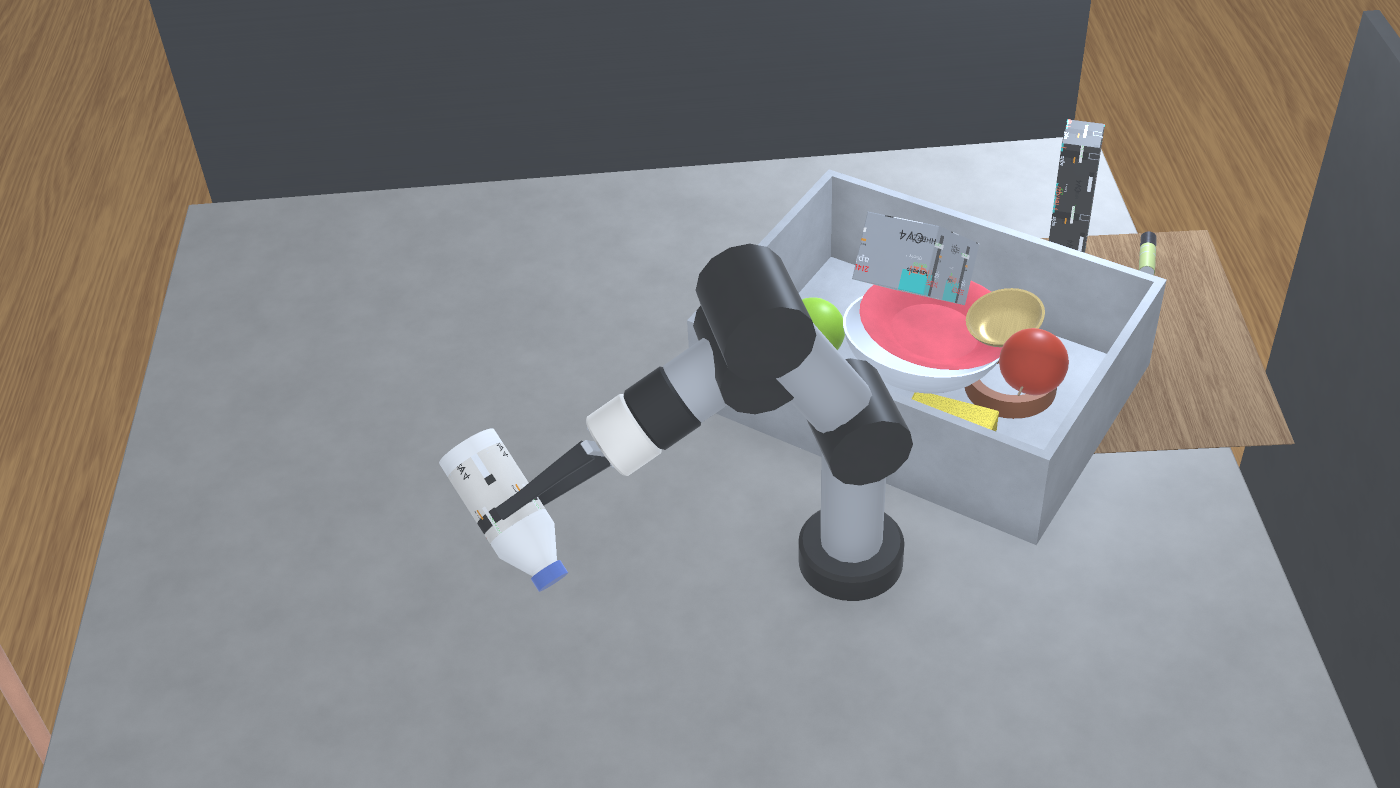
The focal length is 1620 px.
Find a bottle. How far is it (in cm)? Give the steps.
Pixel: (492, 487)
Edges: (463, 441), (554, 583)
Apparent size = sqrt((554 - 463)^2 + (583 - 441)^2) = 169 px
Physical size: about 14.5 cm
Depth = focal length * physical size / apparent size = 1620 * 14.5 / 169 = 139.0 cm
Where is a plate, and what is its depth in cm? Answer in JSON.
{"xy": [925, 328], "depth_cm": 172.0}
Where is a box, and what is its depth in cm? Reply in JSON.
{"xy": [1076, 184], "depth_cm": 178.9}
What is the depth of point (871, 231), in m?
1.57
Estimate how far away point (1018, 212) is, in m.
1.97
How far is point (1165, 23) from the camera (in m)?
3.92
